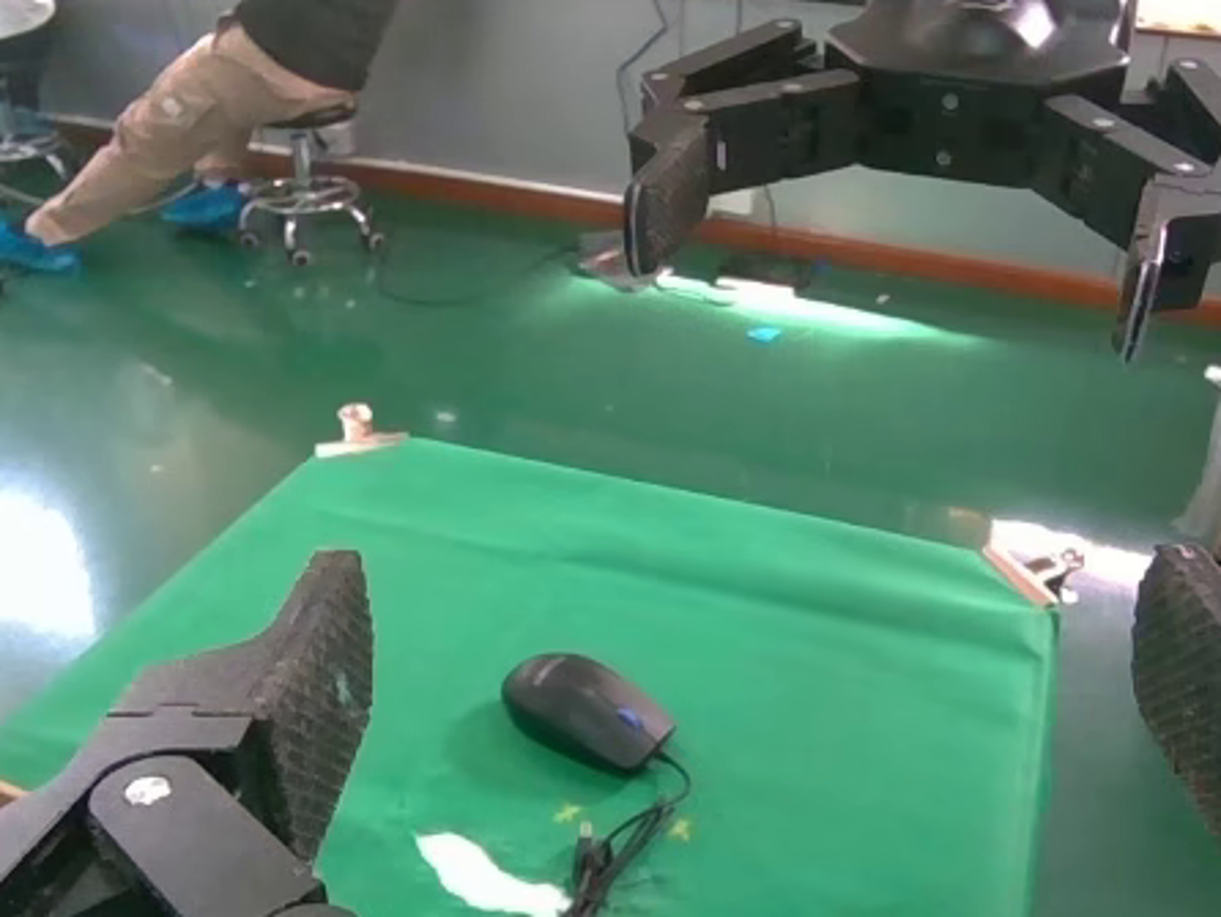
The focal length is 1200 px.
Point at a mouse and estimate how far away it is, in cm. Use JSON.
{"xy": [587, 713], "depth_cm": 68.3}
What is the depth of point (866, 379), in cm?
282.4
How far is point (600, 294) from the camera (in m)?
3.193
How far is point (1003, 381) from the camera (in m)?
2.854
